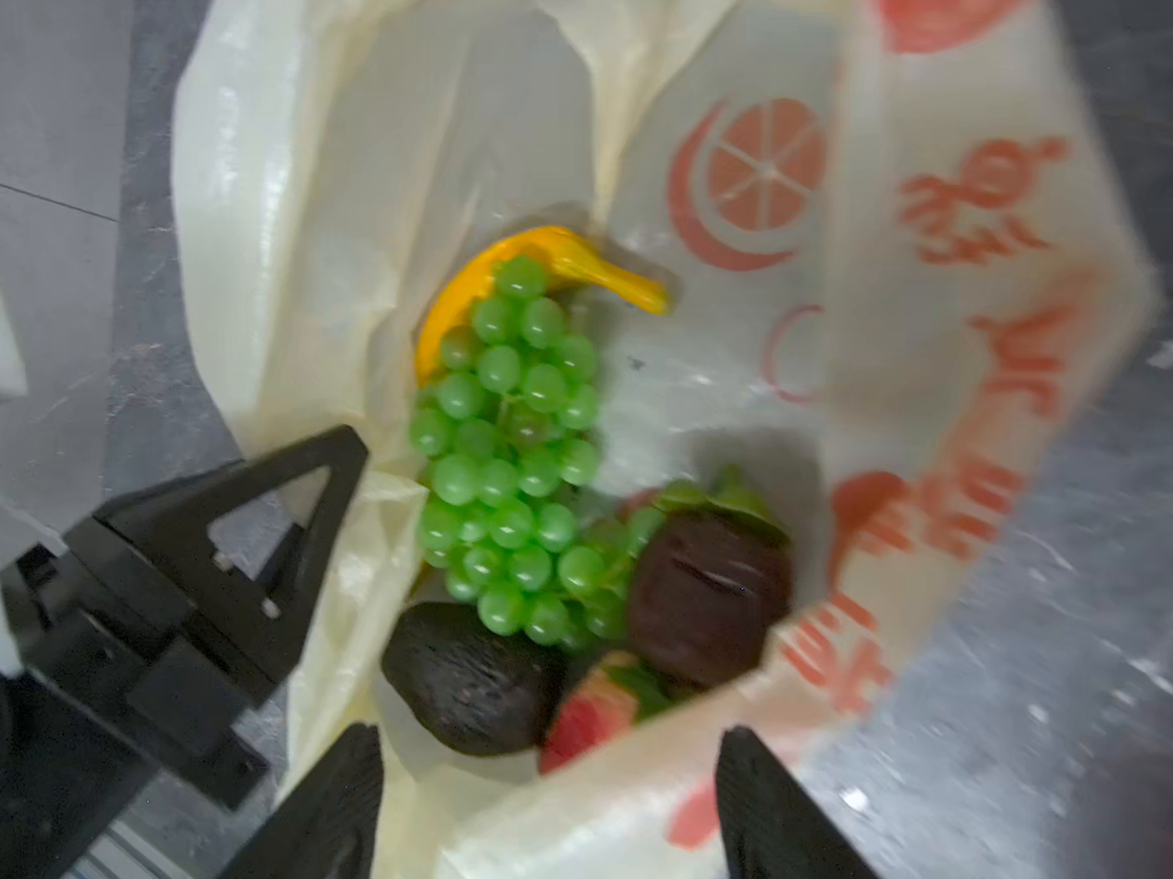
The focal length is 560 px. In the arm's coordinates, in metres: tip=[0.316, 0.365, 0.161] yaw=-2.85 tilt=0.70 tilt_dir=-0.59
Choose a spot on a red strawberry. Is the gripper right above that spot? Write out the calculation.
Red strawberry: at (589, 718)
Spot straight below the gripper: (689, 608)
Offset right in the image ~ -0.036 m
Offset up in the image ~ -0.039 m
Image right, in the arm's axes = (cos(yaw), sin(yaw)) = (cos(-2.85), sin(-2.85)) = (-0.958, -0.287)
Image up, in the arm's axes = (-sin(yaw), cos(yaw)) = (0.287, -0.958)
Move = offset right * image right + offset up * image up = -0.036 * (-0.958, -0.287) + (-0.039) * (0.287, -0.958) = (0.023, 0.048) m
New position = tip + move = (0.316, 0.365) + (0.023, 0.048) = (0.339, 0.413) m
Length of the move = sqrt(0.023**2 + 0.048**2) = 0.053 m
Lined up (within 0.02 m)? 0.053 >= 0.02, so no
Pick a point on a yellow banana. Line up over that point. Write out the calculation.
Yellow banana: at (547, 256)
Spot straight below the gripper: (689, 608)
Offset right in the image ~ -0.061 m
Offset up in the image ~ 0.125 m
Image right, in the arm's axes = (cos(yaw), sin(yaw)) = (cos(-2.85), sin(-2.85)) = (-0.958, -0.287)
Image up, in the arm's axes = (-sin(yaw), cos(yaw)) = (0.287, -0.958)
Move = offset right * image right + offset up * image up = -0.061 * (-0.958, -0.287) + 0.125 * (0.287, -0.958) = (0.094, -0.102) m
New position = tip + move = (0.316, 0.365) + (0.094, -0.102) = (0.410, 0.263) m
Length of the move = sqrt(0.094**2 + (-0.102)**2) = 0.139 m
Lined up before the move (within 0.02 m)? 0.139 >= 0.02, so no
